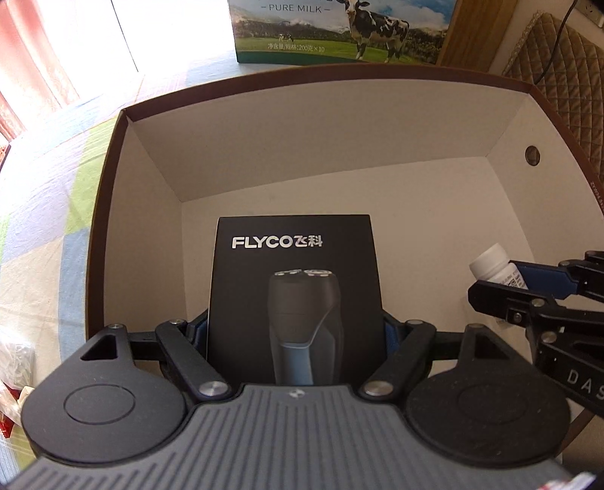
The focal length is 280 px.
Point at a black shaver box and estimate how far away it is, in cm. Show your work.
Location: (295, 294)
Opposite edges: (210, 301), (380, 301)
Size in pixels = 380 - 210 = 170 px
Physical size ≈ 7.7 cm
Depth = focal length * physical size / size in pixels = 280 * 7.7 / 170 = 12.7 cm
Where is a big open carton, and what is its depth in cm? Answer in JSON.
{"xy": [113, 158], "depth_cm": 13.0}
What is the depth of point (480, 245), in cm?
22.6
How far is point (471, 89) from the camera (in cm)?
16.9
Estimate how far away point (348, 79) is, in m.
0.158
